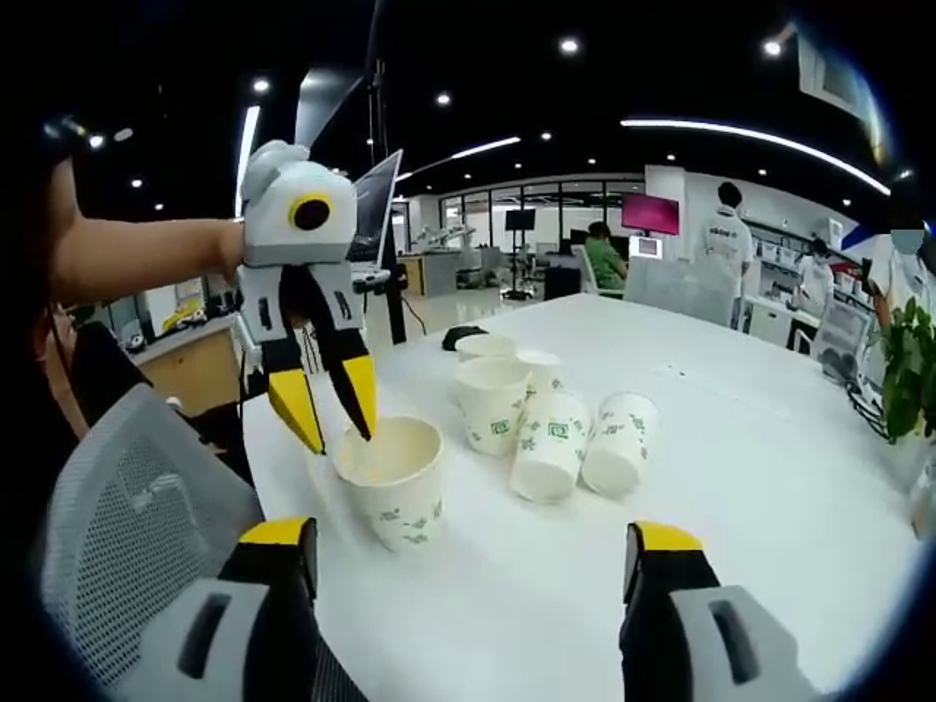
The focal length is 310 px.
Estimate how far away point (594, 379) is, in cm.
46.3
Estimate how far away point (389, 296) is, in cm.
70.8
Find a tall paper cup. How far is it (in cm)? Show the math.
Pixel: (478, 344)
Edge pixels: (457, 348), (513, 343)
Size in the image = √((513 − 457)² + (348 − 343)²) = 56 px
Real size ≈ 6.9 cm
Distance = focal length × real size ÷ size in the image = 310 × 6.9 ÷ 56 = 38.2 cm
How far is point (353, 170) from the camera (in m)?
3.910
